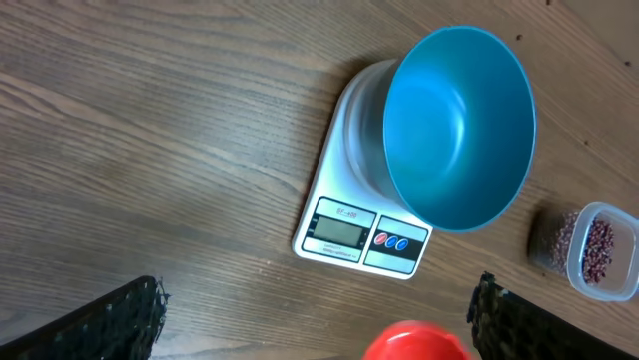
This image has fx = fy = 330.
left or right for the white scale @ (344, 160)
=> Right.
Teleop check — nudging the hand 0.13 metres forward, would it still be short of the white scale @ (344, 160)?
=> Yes.
